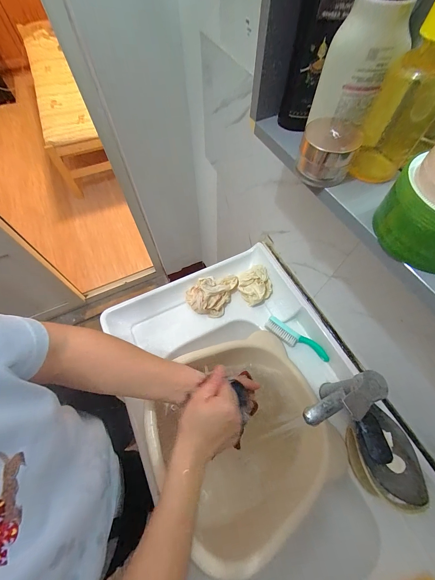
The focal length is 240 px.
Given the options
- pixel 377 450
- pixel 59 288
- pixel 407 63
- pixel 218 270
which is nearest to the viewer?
pixel 407 63

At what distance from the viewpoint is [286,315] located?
1.965 feet

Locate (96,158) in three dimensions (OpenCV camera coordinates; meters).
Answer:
(-1.127, -1.220, 2.220)

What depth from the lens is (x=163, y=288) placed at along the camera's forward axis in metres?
0.612

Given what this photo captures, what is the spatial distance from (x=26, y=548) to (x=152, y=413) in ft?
0.687

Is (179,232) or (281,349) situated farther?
(179,232)

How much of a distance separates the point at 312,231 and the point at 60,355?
48.9 cm

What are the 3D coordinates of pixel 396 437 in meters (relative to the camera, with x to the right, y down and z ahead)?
(0.325, 0.268, 0.433)

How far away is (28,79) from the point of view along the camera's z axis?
193.0 centimetres

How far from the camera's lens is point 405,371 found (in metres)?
0.419

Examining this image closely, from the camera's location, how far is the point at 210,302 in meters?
0.582

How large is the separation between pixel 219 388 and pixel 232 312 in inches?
11.28

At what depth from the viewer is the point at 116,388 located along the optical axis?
1.141ft

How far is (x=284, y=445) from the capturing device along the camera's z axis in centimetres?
50.7

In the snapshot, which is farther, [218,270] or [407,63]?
[218,270]

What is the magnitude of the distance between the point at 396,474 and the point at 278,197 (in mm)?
556

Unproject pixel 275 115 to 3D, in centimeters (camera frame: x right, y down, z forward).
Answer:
(8.2, -24.5, 33.6)

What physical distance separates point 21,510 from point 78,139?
278.7cm

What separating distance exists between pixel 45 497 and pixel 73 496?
4.6 centimetres

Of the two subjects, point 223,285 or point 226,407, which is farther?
point 223,285

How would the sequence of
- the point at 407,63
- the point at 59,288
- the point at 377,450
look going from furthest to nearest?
1. the point at 59,288
2. the point at 377,450
3. the point at 407,63

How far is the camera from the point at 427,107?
21.9 centimetres

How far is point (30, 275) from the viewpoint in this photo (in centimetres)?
109.3
